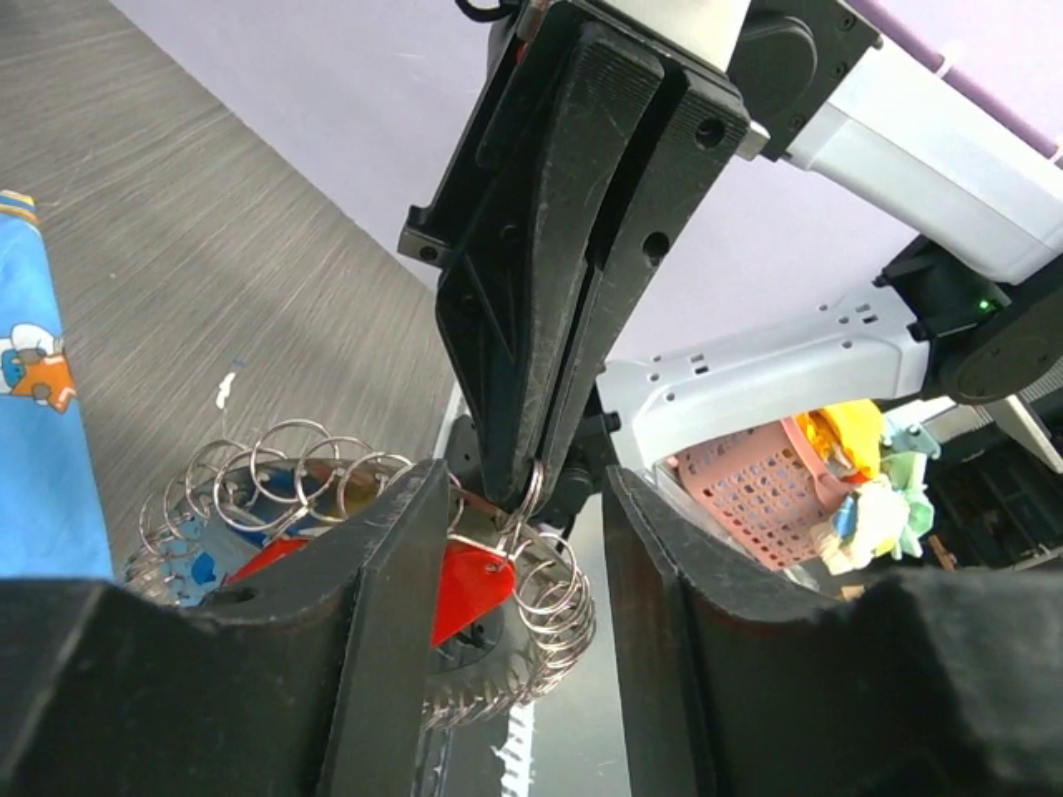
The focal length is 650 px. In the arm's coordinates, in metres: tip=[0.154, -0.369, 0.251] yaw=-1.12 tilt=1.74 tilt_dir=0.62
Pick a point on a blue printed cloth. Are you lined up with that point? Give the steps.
Blue printed cloth: pixel (53, 532)
Going straight down, the gripper lands at: (105, 792)
Error right in the picture: about -0.072 m
Error up in the picture: about 0.078 m
Picture right, in the arm's axes = (cos(yaw), sin(yaw)) = (cos(-1.12), sin(-1.12)) = (0.436, -0.900)
Picture up, in the arm's axes = (-sin(yaw), cos(yaw)) = (0.900, 0.436)
Move = error right * picture right + error up * picture up = -0.072 * (0.436, -0.900) + 0.078 * (0.900, 0.436) = (0.039, 0.099) m
New position = tip + move = (0.154, -0.369) + (0.039, 0.099) = (0.193, -0.270) m
Length of the move = sqrt(0.039^2 + 0.099^2) = 0.106 m
Lined up (within 0.02 m)? 0.106 >= 0.02, so no
